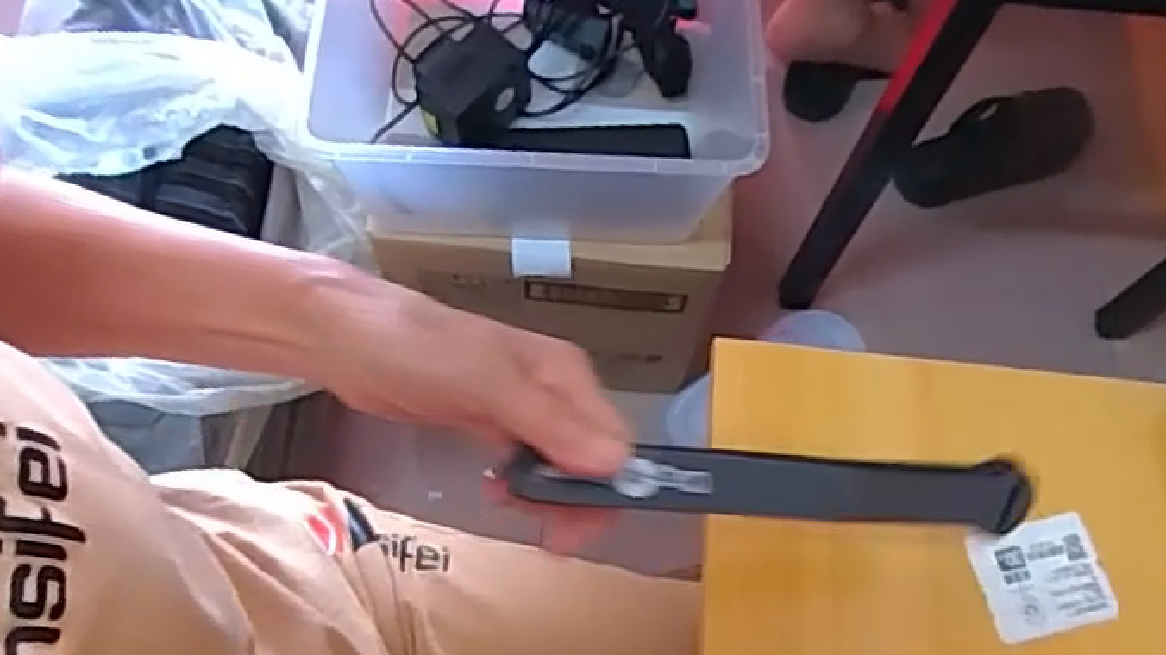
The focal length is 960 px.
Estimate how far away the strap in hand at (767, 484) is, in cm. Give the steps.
Edge pixels: (506, 464), (1033, 498)
Actual size parallel to the image plane ≈ 18.3 cm
Size in pixels = √((1033 − 506)² + (498 − 464)²) = 528 px
Depth = focal length × actual size ÷ size in pixels = 960 × 18.3 ÷ 528 = 33.3 cm
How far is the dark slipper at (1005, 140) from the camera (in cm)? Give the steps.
Edge pixels: (893, 174), (1094, 120)
Actual size parallel to the image plane ≈ 24.5 cm
Size in pixels = √((1094 − 893)² + (174 − 120)²) = 208 px
Depth = focal length × actual size ÷ size in pixels = 960 × 24.5 ÷ 208 = 113.1 cm
